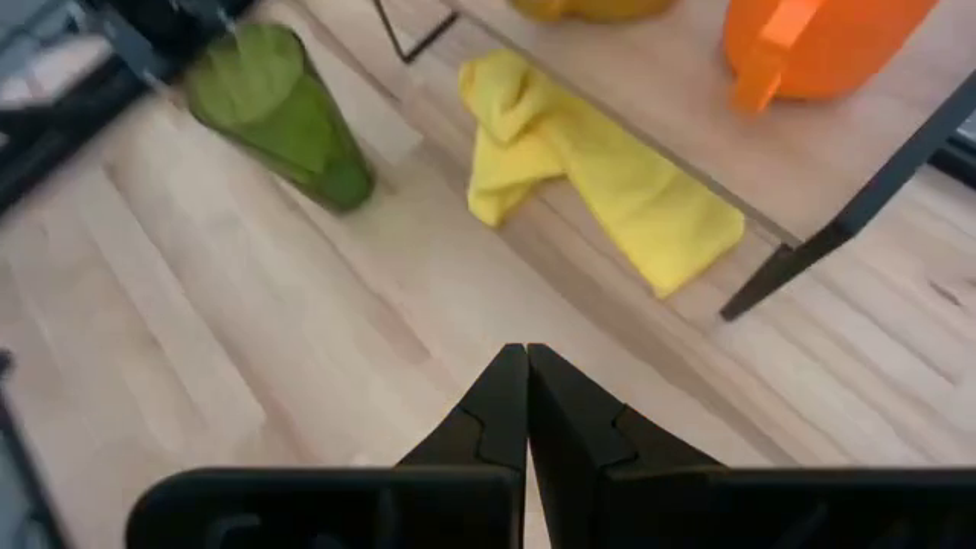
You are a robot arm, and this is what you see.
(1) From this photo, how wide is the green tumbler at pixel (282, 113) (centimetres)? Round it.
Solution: 7
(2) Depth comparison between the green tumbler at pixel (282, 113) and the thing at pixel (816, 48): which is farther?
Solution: green tumbler
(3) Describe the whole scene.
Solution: A dark gripper reaches in from the bottom over a light wooden surface. A green cup and a yellow cloth lie ahead of it, with an orange object and part of a yellowish one at the top edge. Dark metal bars are also visible near the edges of the view.
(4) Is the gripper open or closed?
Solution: Closed, or very nearly so
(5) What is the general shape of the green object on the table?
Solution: A tapered cylinder, like a cup
